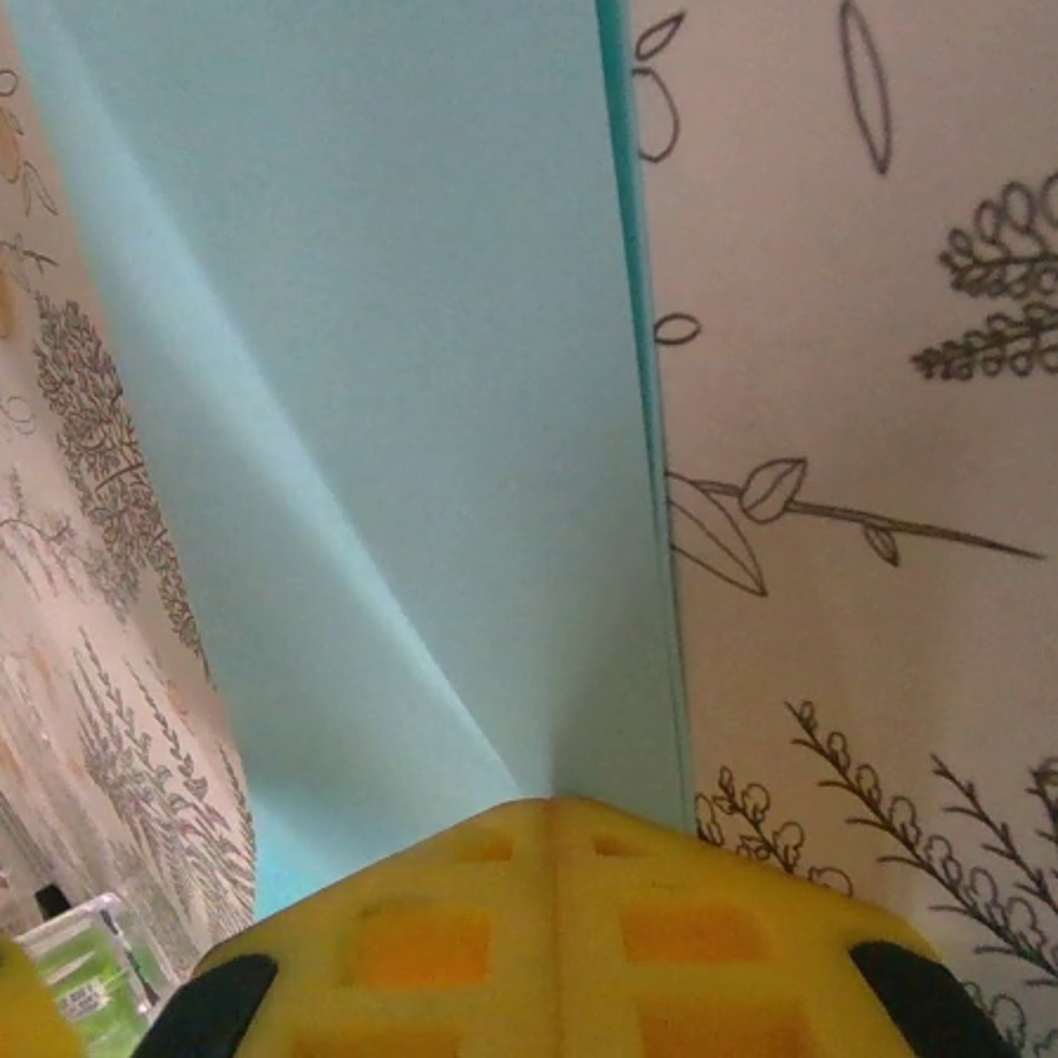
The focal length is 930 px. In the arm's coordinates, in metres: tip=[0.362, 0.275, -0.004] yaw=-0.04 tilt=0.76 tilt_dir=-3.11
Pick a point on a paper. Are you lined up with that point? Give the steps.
Paper: pixel (381, 327)
Where the gripper would land if lowered straight down: (568, 840)
Error right in the picture: about -0.022 m
Error up in the picture: about 0.049 m
Picture right, in the arm's axes = (cos(yaw), sin(yaw)) = (cos(-0.04), sin(-0.04)) = (0.999, -0.040)
Picture up, in the arm's axes = (-sin(yaw), cos(yaw)) = (0.040, 0.999)
Move = error right * picture right + error up * picture up = -0.022 * (0.999, -0.040) + 0.049 * (0.040, 0.999) = (-0.020, 0.050) m
Target = tip + move = (0.362, 0.275) + (-0.020, 0.050) = (0.342, 0.325) m
Length of the move = sqrt((-0.020)^2 + 0.050^2) = 0.054 m
Lined up (within 0.02 m)? 0.054 >= 0.02, so no
